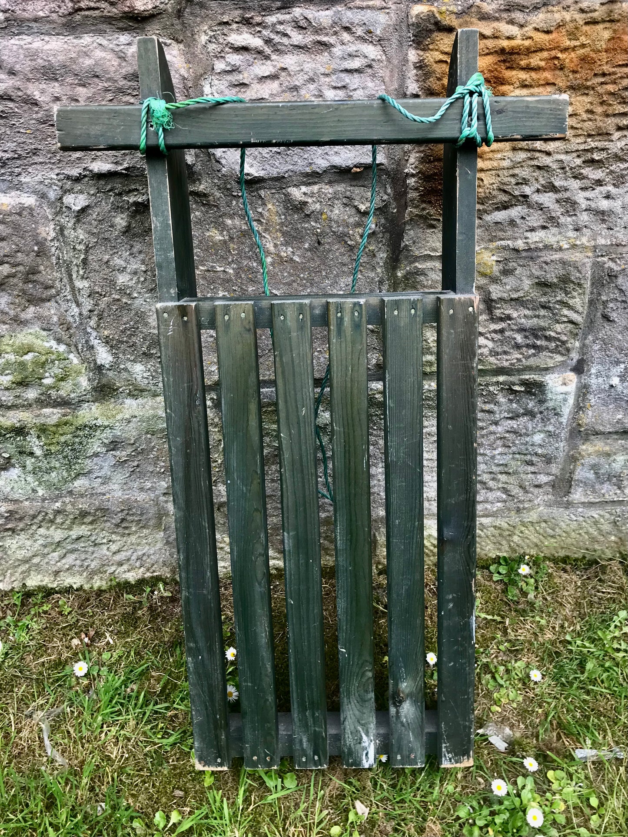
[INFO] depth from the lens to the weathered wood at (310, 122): 97.5 centimeters.
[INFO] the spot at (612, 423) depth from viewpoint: 130.6 centimeters.
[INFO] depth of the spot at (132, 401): 127.3 centimeters.
